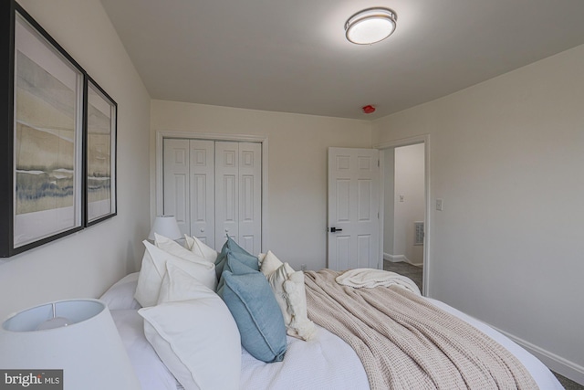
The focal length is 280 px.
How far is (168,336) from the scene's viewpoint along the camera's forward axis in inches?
35.1

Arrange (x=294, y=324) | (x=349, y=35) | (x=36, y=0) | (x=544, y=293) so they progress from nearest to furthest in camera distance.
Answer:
(x=36, y=0) < (x=294, y=324) < (x=349, y=35) < (x=544, y=293)

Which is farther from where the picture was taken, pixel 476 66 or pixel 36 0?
pixel 476 66

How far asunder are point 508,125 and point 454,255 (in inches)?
52.5

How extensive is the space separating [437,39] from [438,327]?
180 cm

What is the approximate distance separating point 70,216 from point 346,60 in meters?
2.06

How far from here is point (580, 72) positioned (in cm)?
198

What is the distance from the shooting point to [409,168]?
5.18 m

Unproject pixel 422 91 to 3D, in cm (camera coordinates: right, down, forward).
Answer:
(134, -107, 288)

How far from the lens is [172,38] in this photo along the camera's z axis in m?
1.89

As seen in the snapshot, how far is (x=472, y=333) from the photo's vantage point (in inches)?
53.7

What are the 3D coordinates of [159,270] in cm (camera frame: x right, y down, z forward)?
(-61, 35, 128)

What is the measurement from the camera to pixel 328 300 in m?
1.77

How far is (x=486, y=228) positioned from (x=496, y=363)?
1.73 metres

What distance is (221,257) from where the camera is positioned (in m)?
1.78

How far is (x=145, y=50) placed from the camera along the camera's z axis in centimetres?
205

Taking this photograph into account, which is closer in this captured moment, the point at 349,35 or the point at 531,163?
the point at 349,35

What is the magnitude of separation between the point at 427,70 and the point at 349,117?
1.57 m

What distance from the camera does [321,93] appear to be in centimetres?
296

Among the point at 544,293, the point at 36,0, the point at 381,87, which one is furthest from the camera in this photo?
the point at 381,87

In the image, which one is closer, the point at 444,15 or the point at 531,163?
the point at 444,15

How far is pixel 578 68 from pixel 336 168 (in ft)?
7.73

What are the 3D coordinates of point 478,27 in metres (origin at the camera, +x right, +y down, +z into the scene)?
(1.17, -1.05, 1.75)
